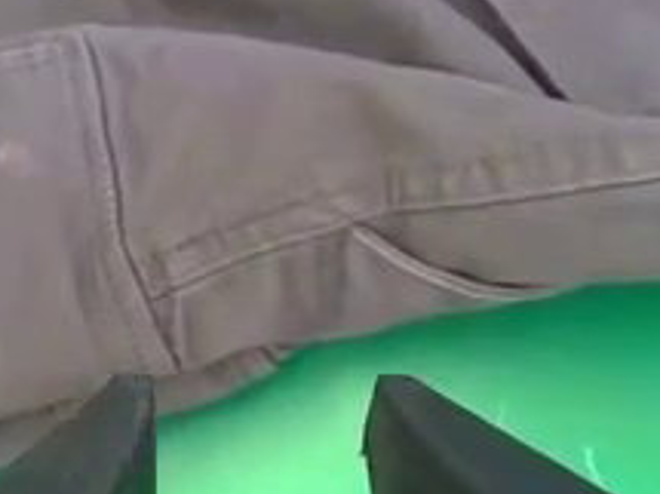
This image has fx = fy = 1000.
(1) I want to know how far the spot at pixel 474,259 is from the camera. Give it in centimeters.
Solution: 23 centimeters.
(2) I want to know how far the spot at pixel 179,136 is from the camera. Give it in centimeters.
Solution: 24 centimeters.
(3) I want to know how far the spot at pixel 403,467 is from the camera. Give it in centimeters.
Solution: 9 centimeters.
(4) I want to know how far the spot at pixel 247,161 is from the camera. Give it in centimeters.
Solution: 24 centimeters.
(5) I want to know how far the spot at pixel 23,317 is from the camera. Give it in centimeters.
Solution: 23 centimeters.
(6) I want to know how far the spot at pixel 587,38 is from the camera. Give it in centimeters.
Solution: 26 centimeters.
